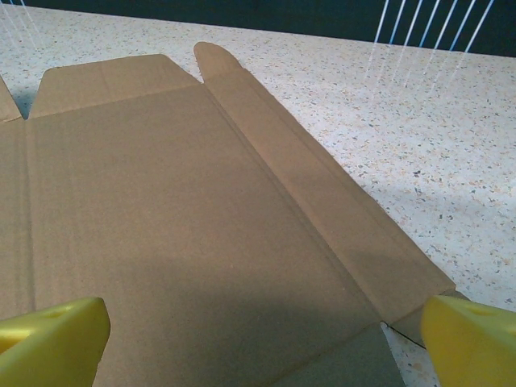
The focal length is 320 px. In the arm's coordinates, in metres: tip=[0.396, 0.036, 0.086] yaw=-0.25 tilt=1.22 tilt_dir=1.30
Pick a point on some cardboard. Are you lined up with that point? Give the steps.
Cardboard: pixel (171, 197)
Where the gripper would land if lowered vertically: (256, 379)
Offset right in the picture ~ -0.061 m
Offset up in the picture ~ 0.112 m
Picture right, in the arm's axes = (cos(yaw), sin(yaw)) = (cos(-0.25), sin(-0.25)) = (0.969, -0.247)
Picture up, in the arm's axes = (-sin(yaw), cos(yaw)) = (0.247, 0.969)
Move = offset right * picture right + offset up * picture up = -0.061 * (0.969, -0.247) + 0.112 * (0.247, 0.969) = (-0.031, 0.124) m
Target = tip + move = (0.396, 0.036) + (-0.031, 0.124) = (0.365, 0.160) m
Length of the move = sqrt((-0.031)**2 + 0.124**2) = 0.128 m
Lined up (within 0.02 m)? 0.128 >= 0.02, so no
